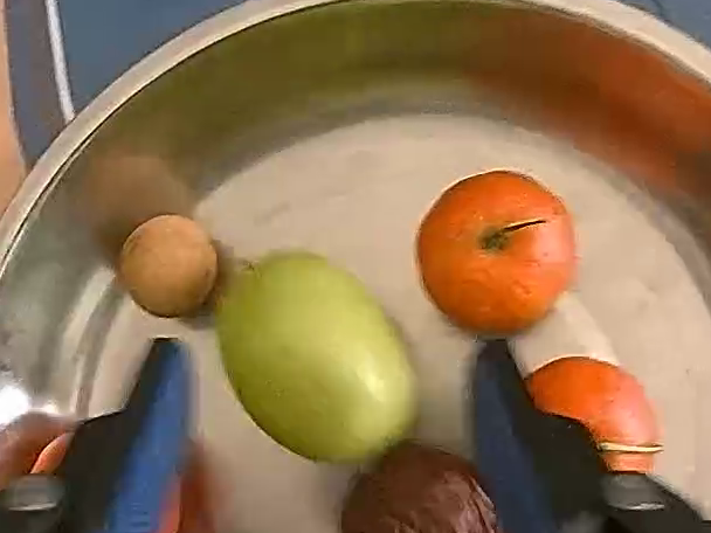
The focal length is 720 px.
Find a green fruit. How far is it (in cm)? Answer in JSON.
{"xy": [317, 364], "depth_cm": 14.1}
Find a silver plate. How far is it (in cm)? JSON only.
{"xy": [311, 116], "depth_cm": 19.2}
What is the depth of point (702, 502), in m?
0.140
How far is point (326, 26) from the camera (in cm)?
17.9
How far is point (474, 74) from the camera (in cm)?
17.9
